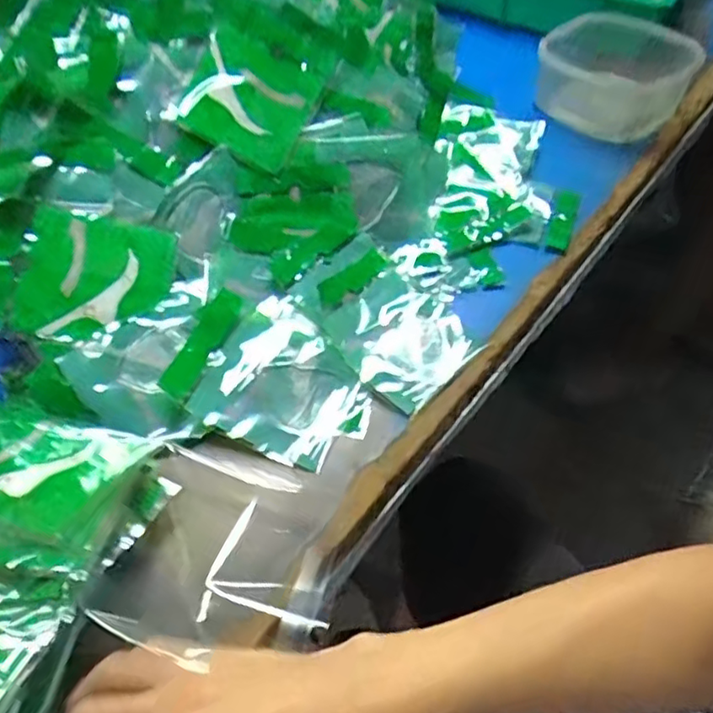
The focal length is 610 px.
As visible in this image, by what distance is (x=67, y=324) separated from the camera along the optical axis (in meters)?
0.449

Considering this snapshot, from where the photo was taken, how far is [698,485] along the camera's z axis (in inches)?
48.32

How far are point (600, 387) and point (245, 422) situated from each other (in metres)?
1.159

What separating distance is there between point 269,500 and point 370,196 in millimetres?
295

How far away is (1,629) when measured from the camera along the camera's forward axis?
30.4cm

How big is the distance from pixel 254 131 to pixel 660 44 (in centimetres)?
57.2

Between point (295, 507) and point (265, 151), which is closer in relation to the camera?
point (295, 507)

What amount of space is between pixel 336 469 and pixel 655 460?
3.322ft

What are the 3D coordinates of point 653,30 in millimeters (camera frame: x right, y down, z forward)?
(358, -393, 737)

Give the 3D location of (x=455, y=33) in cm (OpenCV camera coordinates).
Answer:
(11.3, -36.9, 69.9)

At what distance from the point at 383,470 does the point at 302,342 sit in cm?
12.2

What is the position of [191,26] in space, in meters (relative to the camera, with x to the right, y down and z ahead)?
(-0.149, -0.299, 0.554)

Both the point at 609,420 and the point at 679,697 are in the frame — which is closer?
the point at 679,697

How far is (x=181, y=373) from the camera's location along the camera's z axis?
459 millimetres

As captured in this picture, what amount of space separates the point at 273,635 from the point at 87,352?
0.776 feet

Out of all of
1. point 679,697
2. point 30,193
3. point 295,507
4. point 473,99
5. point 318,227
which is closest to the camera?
point 679,697

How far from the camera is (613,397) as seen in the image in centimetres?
141.1

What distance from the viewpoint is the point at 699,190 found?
108.6cm

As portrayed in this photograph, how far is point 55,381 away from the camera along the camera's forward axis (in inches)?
17.02

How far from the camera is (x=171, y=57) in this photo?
53.4cm

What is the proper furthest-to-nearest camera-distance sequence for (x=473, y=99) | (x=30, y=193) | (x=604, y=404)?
(x=604, y=404) > (x=473, y=99) > (x=30, y=193)

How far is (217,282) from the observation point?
19.45 inches

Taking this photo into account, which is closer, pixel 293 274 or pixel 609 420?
pixel 293 274
